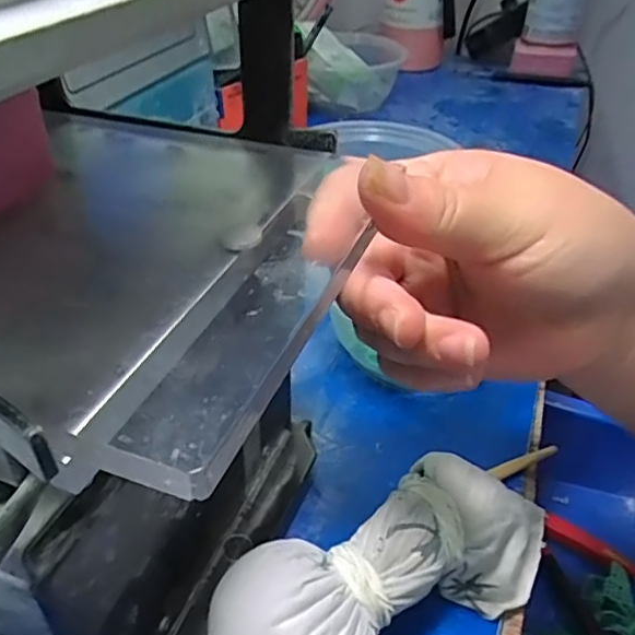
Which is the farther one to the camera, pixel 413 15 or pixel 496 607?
pixel 413 15

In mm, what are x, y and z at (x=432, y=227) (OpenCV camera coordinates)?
(31, -24, 171)

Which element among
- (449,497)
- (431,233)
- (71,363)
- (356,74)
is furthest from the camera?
(356,74)

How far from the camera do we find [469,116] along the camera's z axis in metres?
0.656

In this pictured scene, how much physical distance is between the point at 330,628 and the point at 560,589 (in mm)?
262

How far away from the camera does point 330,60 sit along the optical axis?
638mm

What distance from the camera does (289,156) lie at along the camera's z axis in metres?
0.213

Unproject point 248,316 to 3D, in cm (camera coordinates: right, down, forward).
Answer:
(-1.5, 0.0, 13.3)

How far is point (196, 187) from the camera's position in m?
0.193

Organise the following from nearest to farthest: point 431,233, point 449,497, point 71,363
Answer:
point 71,363 → point 431,233 → point 449,497

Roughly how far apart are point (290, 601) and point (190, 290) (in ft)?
0.359

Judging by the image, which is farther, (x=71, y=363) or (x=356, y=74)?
(x=356, y=74)

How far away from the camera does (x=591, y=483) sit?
45.4 cm

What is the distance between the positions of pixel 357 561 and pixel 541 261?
12.0 centimetres

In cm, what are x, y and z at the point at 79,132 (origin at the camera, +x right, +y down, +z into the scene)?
(-8.6, -6.6, 22.4)

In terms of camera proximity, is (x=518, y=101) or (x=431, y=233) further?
(x=518, y=101)

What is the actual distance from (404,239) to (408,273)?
0.033 meters

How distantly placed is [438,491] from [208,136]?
0.154m

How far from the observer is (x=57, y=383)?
12.3cm

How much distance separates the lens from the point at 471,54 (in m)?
0.811

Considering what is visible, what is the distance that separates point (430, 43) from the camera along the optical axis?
788 millimetres

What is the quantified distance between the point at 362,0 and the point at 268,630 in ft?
2.575

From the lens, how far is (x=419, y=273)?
0.203 metres
